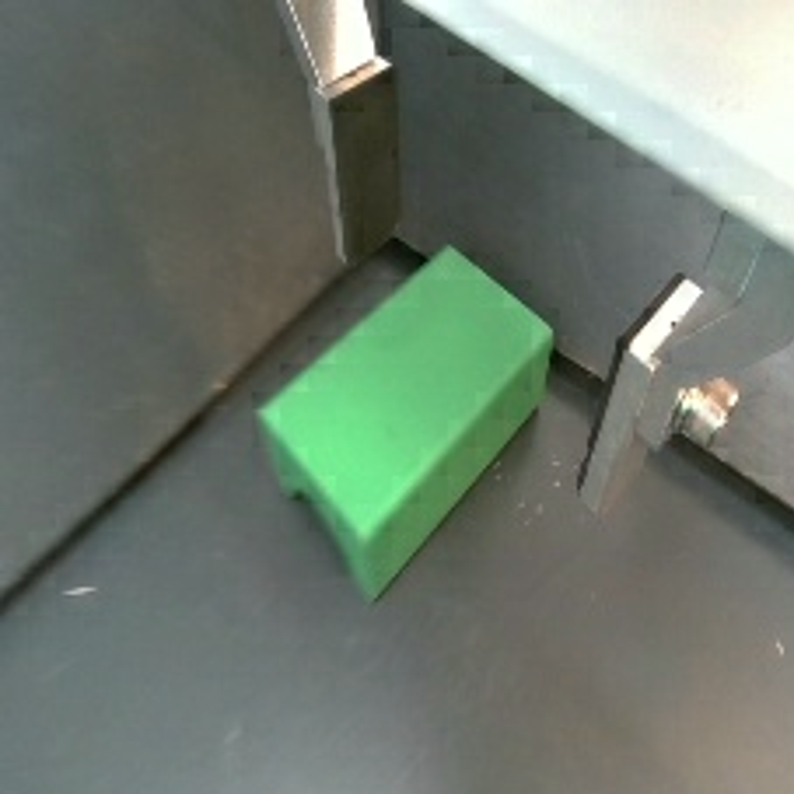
camera-to-green block distance - 0.196 metres
object length the green block - 0.099 metres
